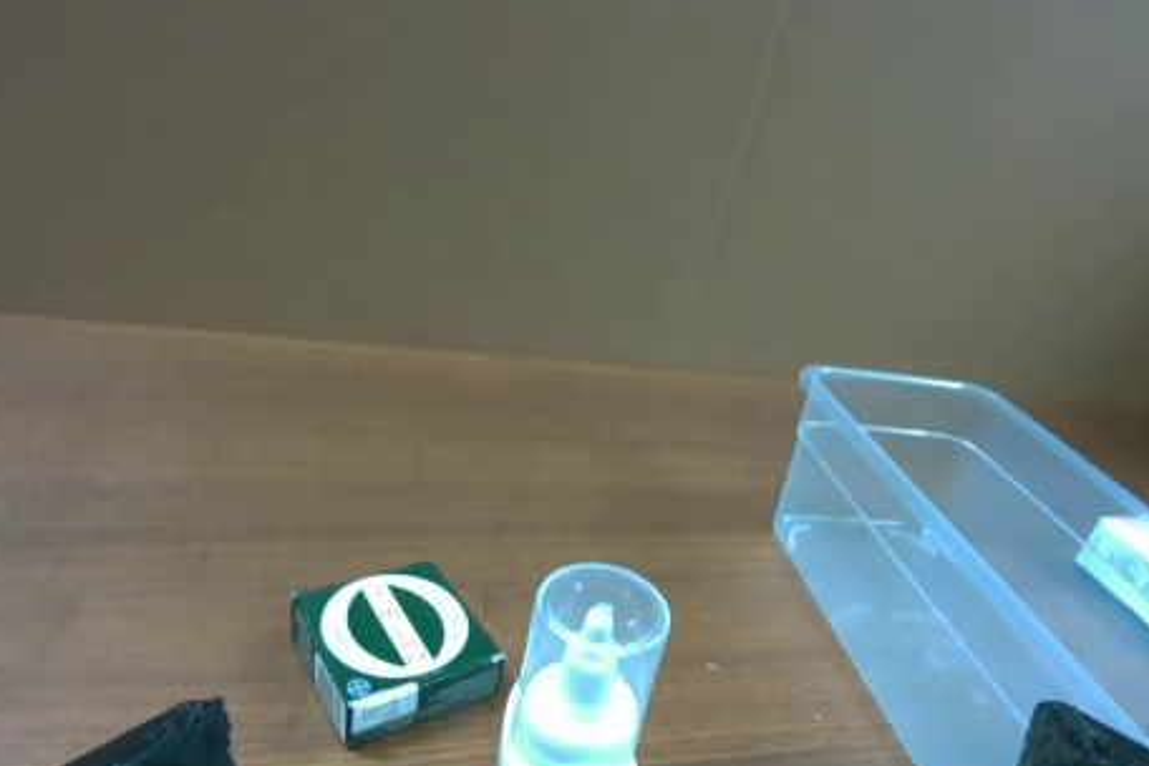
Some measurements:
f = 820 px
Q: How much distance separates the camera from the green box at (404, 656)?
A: Around 30.9 cm.
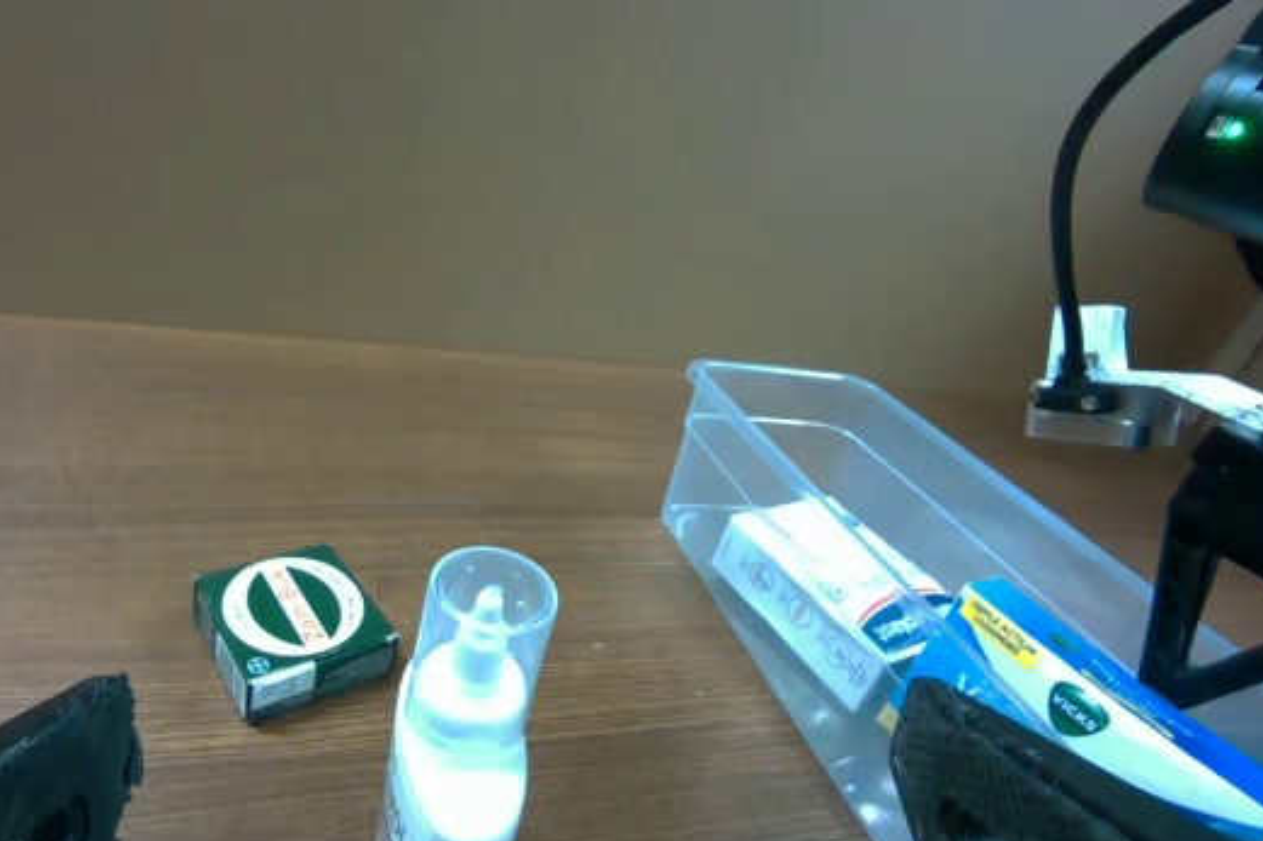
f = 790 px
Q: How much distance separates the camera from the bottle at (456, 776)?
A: Around 17.9 cm.
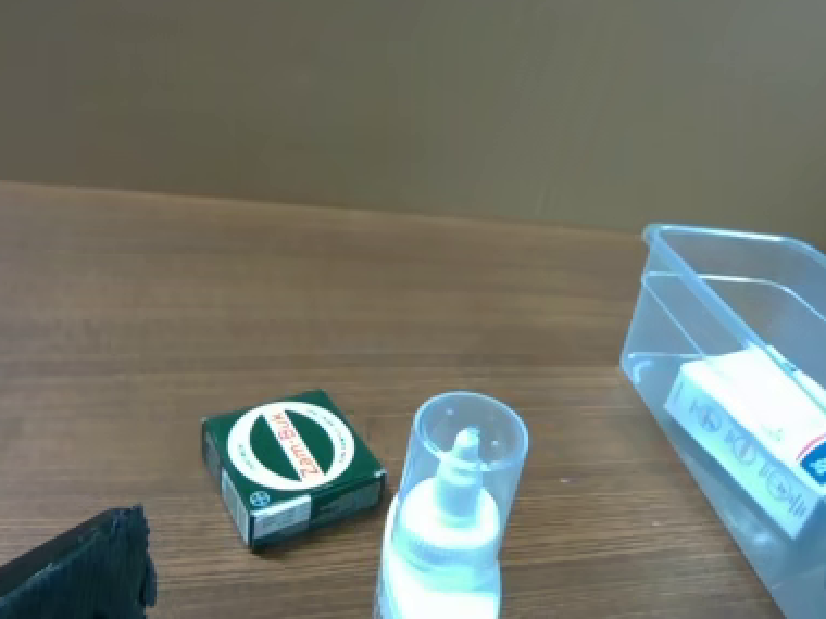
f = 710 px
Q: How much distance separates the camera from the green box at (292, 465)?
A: Around 31.2 cm.
